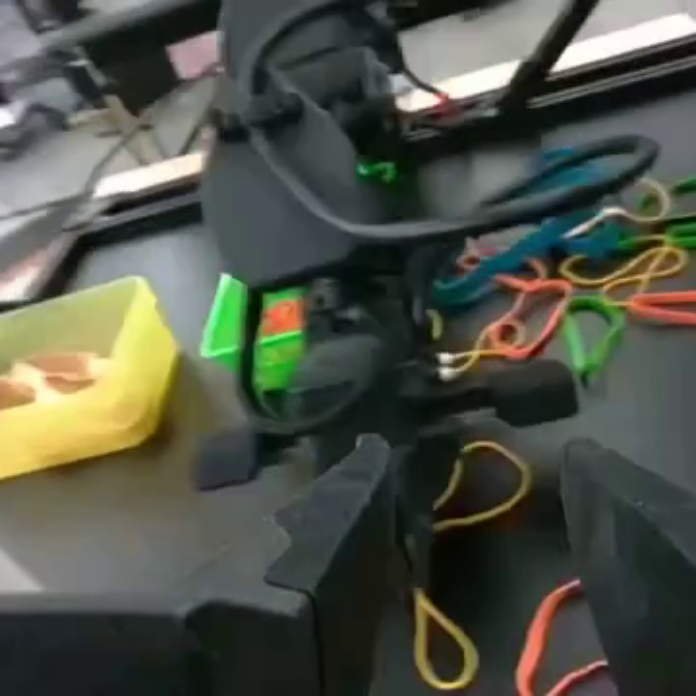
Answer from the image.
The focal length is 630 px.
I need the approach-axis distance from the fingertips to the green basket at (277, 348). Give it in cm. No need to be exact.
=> 29
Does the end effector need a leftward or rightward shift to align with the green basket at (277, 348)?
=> left
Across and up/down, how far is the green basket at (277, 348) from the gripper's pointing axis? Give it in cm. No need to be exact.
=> 11 left; 8 down
